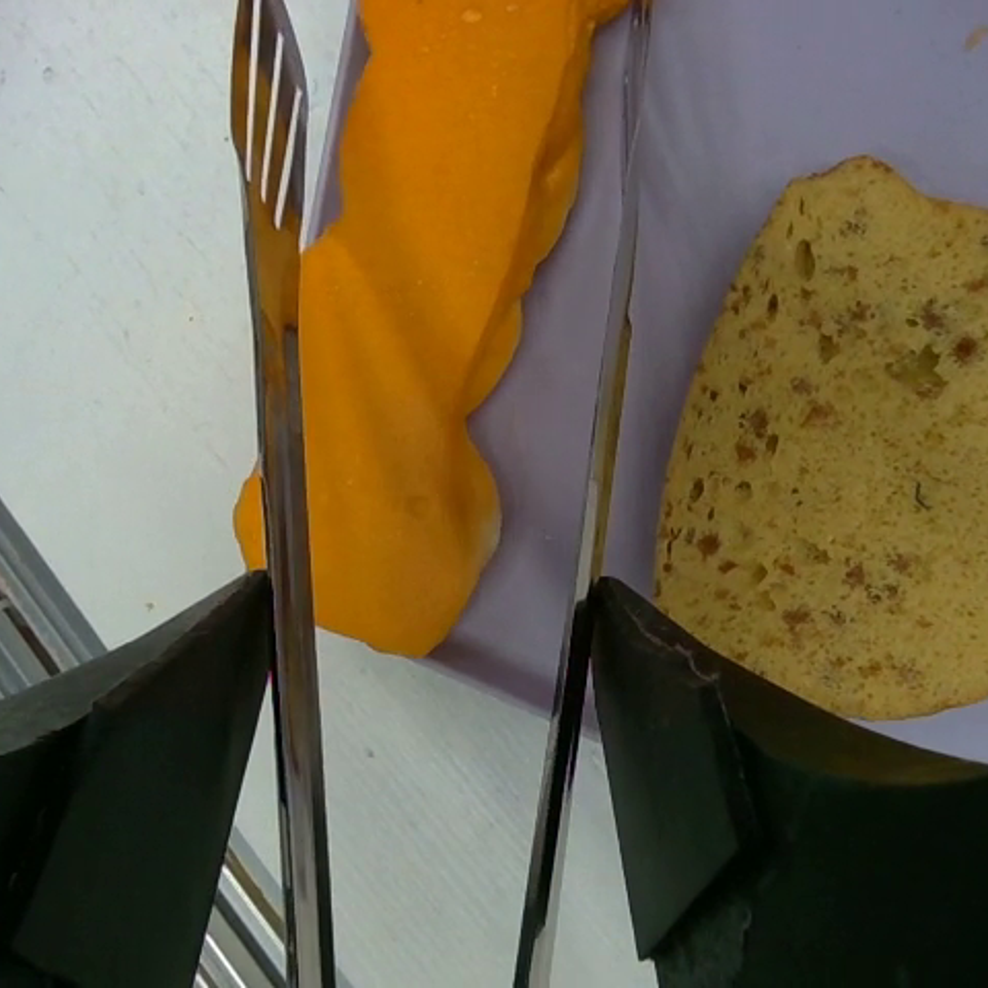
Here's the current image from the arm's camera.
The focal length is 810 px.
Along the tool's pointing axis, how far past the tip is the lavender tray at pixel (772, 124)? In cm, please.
10.1 centimeters more.
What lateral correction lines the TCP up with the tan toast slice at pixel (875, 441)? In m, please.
From here, 0.090 meters right.
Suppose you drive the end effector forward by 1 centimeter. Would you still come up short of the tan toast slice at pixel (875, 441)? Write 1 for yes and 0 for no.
1
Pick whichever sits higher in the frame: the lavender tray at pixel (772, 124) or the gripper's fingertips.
The lavender tray at pixel (772, 124) is higher in the frame.
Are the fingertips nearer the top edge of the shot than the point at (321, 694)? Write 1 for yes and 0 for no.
1.
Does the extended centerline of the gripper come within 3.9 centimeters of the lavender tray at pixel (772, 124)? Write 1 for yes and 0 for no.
0
